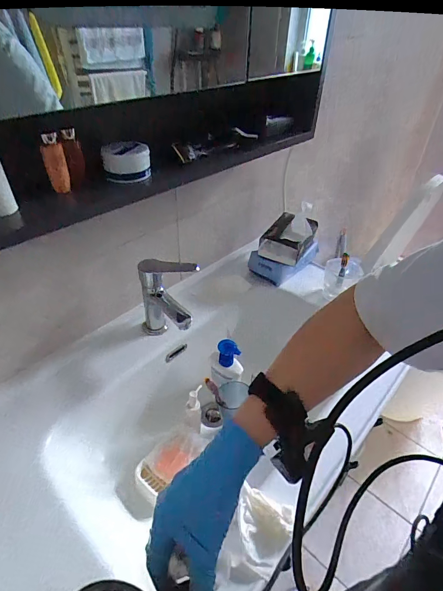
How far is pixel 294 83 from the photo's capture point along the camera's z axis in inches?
26.75

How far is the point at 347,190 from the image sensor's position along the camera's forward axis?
55.21 inches

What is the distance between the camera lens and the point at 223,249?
3.223 feet

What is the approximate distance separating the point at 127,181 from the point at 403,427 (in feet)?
4.754

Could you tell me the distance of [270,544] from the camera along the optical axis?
17.34 inches

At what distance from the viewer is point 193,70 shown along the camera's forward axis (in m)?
2.361

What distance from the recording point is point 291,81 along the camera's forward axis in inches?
26.16

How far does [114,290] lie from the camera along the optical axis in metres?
0.735

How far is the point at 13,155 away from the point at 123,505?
0.556 metres

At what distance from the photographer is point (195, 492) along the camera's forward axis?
31.9 centimetres

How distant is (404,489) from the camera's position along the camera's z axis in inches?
49.89

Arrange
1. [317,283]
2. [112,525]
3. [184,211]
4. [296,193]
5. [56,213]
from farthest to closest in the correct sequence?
[296,193], [317,283], [184,211], [112,525], [56,213]

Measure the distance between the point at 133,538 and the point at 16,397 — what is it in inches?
11.90

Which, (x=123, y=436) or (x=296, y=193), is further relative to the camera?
(x=296, y=193)

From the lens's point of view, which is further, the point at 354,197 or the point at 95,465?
the point at 354,197

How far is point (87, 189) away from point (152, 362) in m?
0.380

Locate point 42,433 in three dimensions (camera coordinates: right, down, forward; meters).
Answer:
(-0.308, 0.236, 0.597)

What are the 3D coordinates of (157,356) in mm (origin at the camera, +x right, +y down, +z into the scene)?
(-134, 129, 733)

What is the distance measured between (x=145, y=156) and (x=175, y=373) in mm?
443

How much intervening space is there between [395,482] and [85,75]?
7.313 feet

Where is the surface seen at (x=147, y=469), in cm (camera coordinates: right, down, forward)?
(-13.5, 31.6, 63.5)

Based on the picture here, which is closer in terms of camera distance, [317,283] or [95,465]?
[95,465]

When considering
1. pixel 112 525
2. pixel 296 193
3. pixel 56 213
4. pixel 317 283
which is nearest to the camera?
pixel 56 213
